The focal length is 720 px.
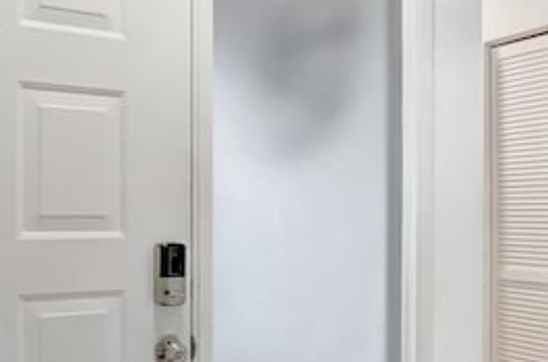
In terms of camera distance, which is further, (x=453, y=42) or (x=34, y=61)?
(x=453, y=42)

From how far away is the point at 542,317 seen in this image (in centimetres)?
340

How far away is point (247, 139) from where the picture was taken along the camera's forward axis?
186 centimetres

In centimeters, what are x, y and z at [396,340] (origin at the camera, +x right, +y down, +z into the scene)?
(36, 48, 210)

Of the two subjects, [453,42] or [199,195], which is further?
[453,42]

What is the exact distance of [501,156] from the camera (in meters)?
3.68

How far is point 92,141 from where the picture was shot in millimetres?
1601

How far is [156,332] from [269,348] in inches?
13.9

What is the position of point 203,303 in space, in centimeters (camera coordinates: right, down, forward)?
(-17, 29, 170)

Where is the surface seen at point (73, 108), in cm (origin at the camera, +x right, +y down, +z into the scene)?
(-44, -15, 159)

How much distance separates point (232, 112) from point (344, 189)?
0.41 metres

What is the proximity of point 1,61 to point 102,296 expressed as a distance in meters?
0.54

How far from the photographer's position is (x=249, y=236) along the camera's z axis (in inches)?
72.4

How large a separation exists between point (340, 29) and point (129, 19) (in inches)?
25.5

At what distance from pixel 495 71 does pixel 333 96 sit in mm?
1966

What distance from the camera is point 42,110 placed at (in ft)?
5.10

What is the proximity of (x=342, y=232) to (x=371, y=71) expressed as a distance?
48 cm

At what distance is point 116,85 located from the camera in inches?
64.4

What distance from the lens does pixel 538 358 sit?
3408mm

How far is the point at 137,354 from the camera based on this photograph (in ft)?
5.30
